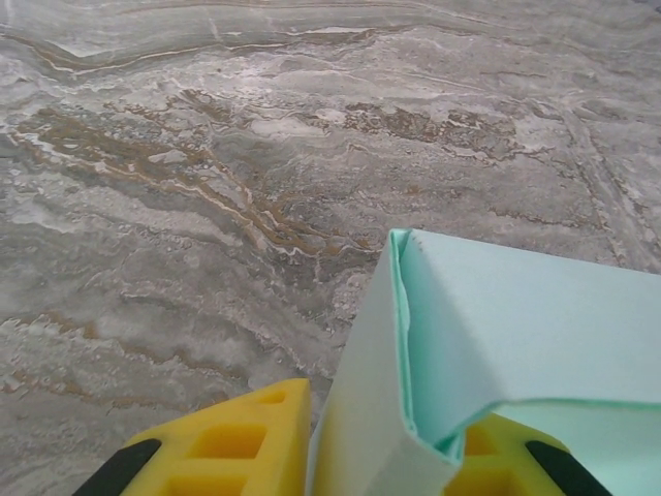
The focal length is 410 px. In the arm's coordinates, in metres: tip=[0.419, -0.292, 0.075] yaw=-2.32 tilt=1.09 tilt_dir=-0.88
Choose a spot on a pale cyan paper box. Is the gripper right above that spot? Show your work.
Pale cyan paper box: pixel (471, 330)
Spot straight below the gripper: (341, 401)
Error right in the image ≈ 0.014 m
Error up in the image ≈ 0.003 m
Image right, in the arm's axes = (cos(yaw), sin(yaw)) = (cos(-2.32), sin(-2.32)) = (-0.681, -0.732)
Image up, in the arm's axes = (-sin(yaw), cos(yaw)) = (0.732, -0.681)
Move = error right × image right + error up × image up = 0.014 × (-0.681, -0.732) + 0.003 × (0.732, -0.681) = (-0.007, -0.012) m
Goal = tip + move = (0.419, -0.292) + (-0.007, -0.012) = (0.412, -0.304) m
Distance to move = √((-0.007)² + (-0.012)²) = 0.014 m
Lined up (within 0.02 m)? 0.014 < 0.02, so yes
